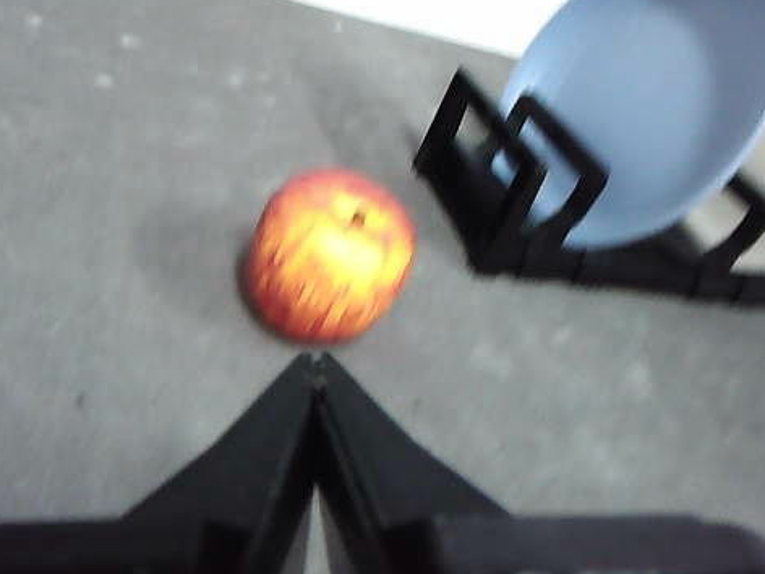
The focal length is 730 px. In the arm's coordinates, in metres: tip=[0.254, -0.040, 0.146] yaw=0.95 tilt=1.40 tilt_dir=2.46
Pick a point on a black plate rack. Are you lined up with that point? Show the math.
Black plate rack: pixel (512, 187)
Spot straight below the gripper: below the picture
Gap right in the picture: about 0.141 m
Gap up in the picture: about 0.268 m
Picture right, in the arm's axes = (cos(yaw), sin(yaw)) = (cos(0.95), sin(0.95)) = (0.582, 0.813)
Picture up, in the arm's axes = (-sin(yaw), cos(yaw)) = (-0.813, 0.582)
Move = gap right * picture right + gap up * picture up = 0.141 * (0.582, 0.813) + 0.268 * (-0.813, 0.582) = (-0.136, 0.271) m
Goal = tip + move = (0.254, -0.040) + (-0.136, 0.271) = (0.118, 0.231) m
Distance to move = sqrt((-0.136)^2 + 0.271^2) = 0.303 m
Lined up (within 0.02 m)? 0.303 >= 0.02, so no
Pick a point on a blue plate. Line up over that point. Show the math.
Blue plate: pixel (658, 83)
Spot straight below the gripper: below the picture
Gap right in the picture: about 0.229 m
Gap up in the picture: about 0.345 m
Picture right, in the arm's axes = (cos(yaw), sin(yaw)) = (cos(0.95), sin(0.95)) = (0.582, 0.813)
Picture up, in the arm's axes = (-sin(yaw), cos(yaw)) = (-0.813, 0.582)
Move = gap right * picture right + gap up * picture up = 0.229 * (0.582, 0.813) + 0.345 * (-0.813, 0.582) = (-0.147, 0.387) m
Goal = tip + move = (0.254, -0.040) + (-0.147, 0.387) = (0.107, 0.347) m
Distance to move = sqrt((-0.147)^2 + 0.387^2) = 0.414 m
Lined up before the move (within 0.02 m)? 0.414 >= 0.02, so no
